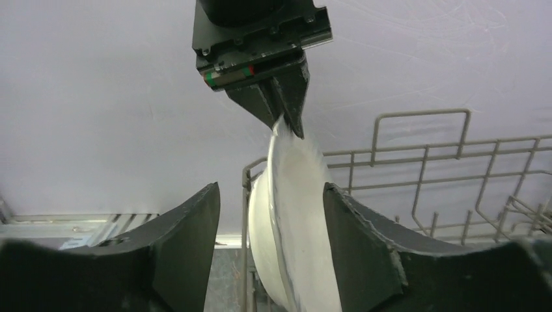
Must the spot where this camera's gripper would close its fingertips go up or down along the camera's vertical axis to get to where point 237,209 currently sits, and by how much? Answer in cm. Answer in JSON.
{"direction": "down", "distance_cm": 7.9}

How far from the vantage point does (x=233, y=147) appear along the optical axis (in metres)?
0.458

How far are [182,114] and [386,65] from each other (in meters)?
0.309

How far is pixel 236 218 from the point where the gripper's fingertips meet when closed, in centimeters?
39.2

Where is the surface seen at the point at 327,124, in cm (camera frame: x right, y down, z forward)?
(8.1, -5.0, 43.5)

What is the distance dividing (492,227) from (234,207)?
0.434 metres

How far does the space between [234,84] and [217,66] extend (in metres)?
0.015

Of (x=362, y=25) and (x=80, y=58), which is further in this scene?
(x=80, y=58)

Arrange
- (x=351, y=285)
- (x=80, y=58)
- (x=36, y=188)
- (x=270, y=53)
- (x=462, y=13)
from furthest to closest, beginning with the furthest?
(x=36, y=188) > (x=80, y=58) > (x=462, y=13) > (x=270, y=53) > (x=351, y=285)

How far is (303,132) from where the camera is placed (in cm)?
23.8

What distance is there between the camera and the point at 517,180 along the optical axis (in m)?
0.440

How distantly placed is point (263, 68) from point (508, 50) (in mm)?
403

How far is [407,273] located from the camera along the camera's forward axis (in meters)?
0.056

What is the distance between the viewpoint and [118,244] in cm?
7.1

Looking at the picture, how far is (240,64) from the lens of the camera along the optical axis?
15.8 centimetres

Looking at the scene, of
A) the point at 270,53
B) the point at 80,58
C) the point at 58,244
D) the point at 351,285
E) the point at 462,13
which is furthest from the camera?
the point at 58,244

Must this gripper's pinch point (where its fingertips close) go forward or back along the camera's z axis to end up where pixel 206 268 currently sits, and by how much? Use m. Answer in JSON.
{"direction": "back", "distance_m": 0.031}

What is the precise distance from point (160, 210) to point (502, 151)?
22.37 inches

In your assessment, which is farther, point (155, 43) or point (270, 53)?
point (155, 43)

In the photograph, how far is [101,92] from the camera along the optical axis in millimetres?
421

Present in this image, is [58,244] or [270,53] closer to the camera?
[270,53]

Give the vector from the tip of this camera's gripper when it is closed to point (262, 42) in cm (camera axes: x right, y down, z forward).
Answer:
(-0.5, -8.1, 0.9)

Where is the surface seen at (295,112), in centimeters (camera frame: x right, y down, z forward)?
(1.5, -3.1, 19.6)

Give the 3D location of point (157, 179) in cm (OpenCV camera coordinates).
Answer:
(-20.3, 3.9, 48.9)

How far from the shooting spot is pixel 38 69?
0.407 m

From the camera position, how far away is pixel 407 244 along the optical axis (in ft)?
0.226

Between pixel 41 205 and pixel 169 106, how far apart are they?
0.332 meters
